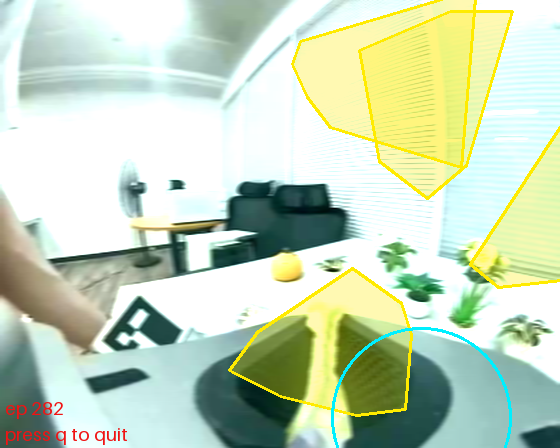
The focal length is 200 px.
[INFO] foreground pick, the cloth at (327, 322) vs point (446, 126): the cloth at (327, 322)
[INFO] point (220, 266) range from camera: 3.8 feet
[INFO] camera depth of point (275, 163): 5.8 feet
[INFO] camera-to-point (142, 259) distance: 9.0 feet
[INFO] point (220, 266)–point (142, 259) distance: 7.6 feet
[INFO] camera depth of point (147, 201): 10.2 feet
